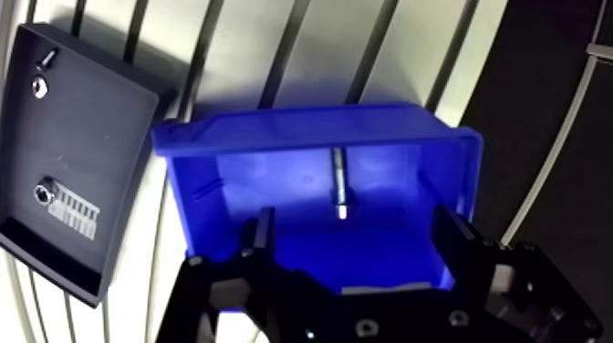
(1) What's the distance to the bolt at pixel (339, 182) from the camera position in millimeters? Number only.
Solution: 222
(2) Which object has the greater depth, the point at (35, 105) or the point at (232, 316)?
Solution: point at (232, 316)
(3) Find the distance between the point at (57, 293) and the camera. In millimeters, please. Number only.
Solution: 301
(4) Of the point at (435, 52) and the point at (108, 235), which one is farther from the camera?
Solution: point at (108, 235)
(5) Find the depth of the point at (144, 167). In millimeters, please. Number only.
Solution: 229
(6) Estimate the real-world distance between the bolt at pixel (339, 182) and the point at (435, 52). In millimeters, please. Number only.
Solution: 105
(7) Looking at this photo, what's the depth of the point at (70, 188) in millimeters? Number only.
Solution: 239
